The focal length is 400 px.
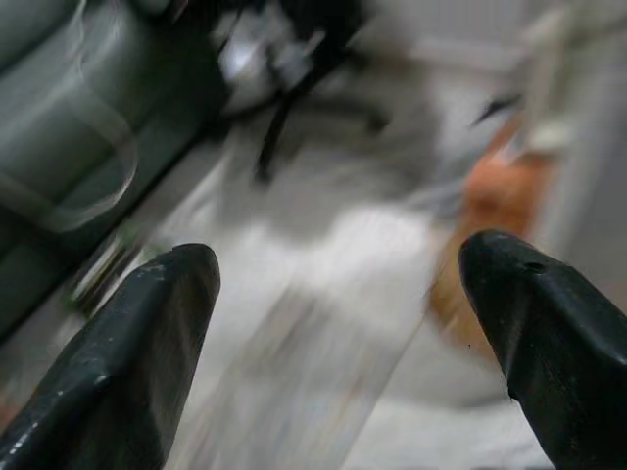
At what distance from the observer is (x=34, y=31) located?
0.817 meters

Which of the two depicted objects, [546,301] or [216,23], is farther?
[216,23]

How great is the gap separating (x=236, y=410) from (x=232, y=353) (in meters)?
0.114

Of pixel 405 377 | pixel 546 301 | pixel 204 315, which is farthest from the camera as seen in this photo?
pixel 405 377

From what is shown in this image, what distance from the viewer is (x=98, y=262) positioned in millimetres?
991

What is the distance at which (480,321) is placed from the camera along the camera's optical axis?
0.093 metres

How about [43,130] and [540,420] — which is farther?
[43,130]

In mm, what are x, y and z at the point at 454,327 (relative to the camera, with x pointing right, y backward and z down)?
(261, -748, 174)

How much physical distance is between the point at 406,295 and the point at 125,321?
30.95 inches

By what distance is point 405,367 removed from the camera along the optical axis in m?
0.743

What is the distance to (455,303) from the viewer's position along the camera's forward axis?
76.6 centimetres

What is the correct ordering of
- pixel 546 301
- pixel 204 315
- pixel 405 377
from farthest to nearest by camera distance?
pixel 405 377 → pixel 204 315 → pixel 546 301

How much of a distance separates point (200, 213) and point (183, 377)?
1038 millimetres

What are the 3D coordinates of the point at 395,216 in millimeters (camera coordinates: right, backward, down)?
(180, -903, -41)

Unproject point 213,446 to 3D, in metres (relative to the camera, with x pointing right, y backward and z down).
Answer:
(-0.198, -0.765, 0.407)

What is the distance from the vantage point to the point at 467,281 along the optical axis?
0.320 feet

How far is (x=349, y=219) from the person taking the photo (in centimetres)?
93.1

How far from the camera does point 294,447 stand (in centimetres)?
72.5

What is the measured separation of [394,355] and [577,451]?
728mm

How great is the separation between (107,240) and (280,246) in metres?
0.461

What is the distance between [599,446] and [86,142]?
3.335ft

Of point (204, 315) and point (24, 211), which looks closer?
point (204, 315)

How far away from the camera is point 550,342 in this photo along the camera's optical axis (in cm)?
6.7
